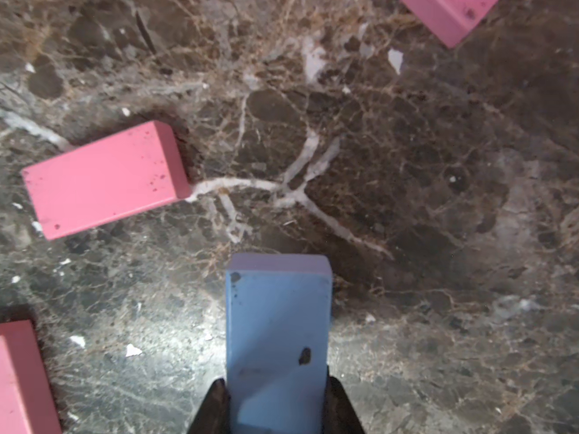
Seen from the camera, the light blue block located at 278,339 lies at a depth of 3 inches.
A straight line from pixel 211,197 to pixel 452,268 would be 4 inches long.
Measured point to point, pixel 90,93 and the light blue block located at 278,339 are 5 inches apart.
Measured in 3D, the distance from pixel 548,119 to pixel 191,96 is 5 inches.
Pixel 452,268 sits 5 inches from the camera.
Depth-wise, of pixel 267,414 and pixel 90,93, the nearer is pixel 267,414.
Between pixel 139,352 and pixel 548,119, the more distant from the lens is pixel 139,352.
